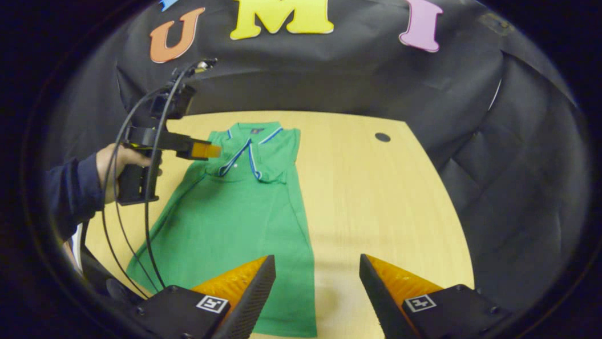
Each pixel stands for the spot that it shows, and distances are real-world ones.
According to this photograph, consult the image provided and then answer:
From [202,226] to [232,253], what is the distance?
0.305 ft

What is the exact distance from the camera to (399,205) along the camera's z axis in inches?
13.43

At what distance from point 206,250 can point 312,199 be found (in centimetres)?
24.0

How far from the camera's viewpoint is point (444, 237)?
0.27 metres

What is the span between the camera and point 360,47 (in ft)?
1.47

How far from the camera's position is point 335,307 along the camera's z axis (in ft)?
0.64

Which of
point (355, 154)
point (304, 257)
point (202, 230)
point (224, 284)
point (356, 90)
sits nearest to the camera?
point (224, 284)

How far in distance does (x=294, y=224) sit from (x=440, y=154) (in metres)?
0.81

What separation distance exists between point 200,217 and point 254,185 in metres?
0.14

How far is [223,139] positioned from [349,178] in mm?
405

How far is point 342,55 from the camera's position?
18.94 inches

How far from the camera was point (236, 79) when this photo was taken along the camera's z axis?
57.6 cm

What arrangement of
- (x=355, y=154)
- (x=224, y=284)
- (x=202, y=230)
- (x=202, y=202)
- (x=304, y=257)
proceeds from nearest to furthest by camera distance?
1. (x=224, y=284)
2. (x=304, y=257)
3. (x=202, y=230)
4. (x=202, y=202)
5. (x=355, y=154)

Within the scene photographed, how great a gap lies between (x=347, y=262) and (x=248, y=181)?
0.28 metres

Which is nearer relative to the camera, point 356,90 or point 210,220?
point 210,220

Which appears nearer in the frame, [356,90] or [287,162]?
[287,162]

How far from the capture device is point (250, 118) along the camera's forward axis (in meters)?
0.65

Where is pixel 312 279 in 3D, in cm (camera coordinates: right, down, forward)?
(1.5, 19.4, 23.7)

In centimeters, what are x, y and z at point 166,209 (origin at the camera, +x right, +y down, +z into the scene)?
(-31.4, 9.6, 32.9)

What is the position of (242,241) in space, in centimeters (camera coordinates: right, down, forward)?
(-10.5, 14.0, 28.9)

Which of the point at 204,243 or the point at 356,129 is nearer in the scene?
the point at 204,243

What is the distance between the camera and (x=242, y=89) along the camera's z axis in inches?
24.13

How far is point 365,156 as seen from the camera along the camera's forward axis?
0.48 m
